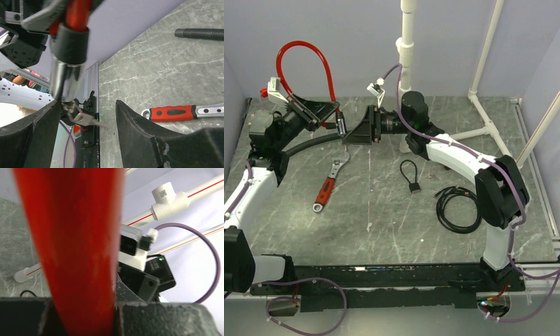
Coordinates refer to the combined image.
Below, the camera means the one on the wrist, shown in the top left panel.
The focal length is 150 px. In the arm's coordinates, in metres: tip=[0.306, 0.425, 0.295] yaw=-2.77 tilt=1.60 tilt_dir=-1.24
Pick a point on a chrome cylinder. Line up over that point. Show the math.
Chrome cylinder: at (65, 80)
Spot straight below the gripper: (195, 161)
Gap right in the picture ≈ 0.019 m (measured in the arm's xy plane; from this camera angle, the point appears left of the landing spot)
Gap up in the picture ≈ -0.011 m (measured in the arm's xy plane; from this camera angle, the point appears above the landing spot)
Picture right, in the arm's axes = (cos(yaw), sin(yaw)) = (cos(-2.77), sin(-2.77)) = (-0.932, -0.363)
Picture up, in the arm's axes = (-sin(yaw), cos(yaw)) = (0.363, -0.932)
Move = gap right × picture right + gap up × picture up = 0.019 × (-0.932, -0.363) + (-0.011) × (0.363, -0.932) = (-0.022, 0.003) m
Goal = tip + move = (0.306, 0.425) + (-0.022, 0.003) = (0.284, 0.428) m
Length of the move = √((-0.022)² + 0.003²) = 0.022 m
Lined up to begin with (within 0.02 m)? 0.022 ≥ 0.02, so no
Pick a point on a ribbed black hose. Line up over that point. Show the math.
Ribbed black hose: at (208, 34)
Spot straight below the gripper: (195, 161)
Gap right in the picture ≈ 0.150 m
Gap up in the picture ≈ 0.247 m
Picture right, in the arm's axes = (cos(yaw), sin(yaw)) = (cos(-2.77), sin(-2.77)) = (-0.932, -0.363)
Picture up, in the arm's axes = (-sin(yaw), cos(yaw)) = (0.363, -0.932)
Move = gap right × picture right + gap up × picture up = 0.150 × (-0.932, -0.363) + 0.247 × (0.363, -0.932) = (-0.050, -0.285) m
Goal = tip + move = (0.306, 0.425) + (-0.050, -0.285) = (0.256, 0.140) m
Length of the move = √((-0.050)² + (-0.285)²) = 0.289 m
Lined up to begin with (within 0.02 m)? 0.289 ≥ 0.02, so no
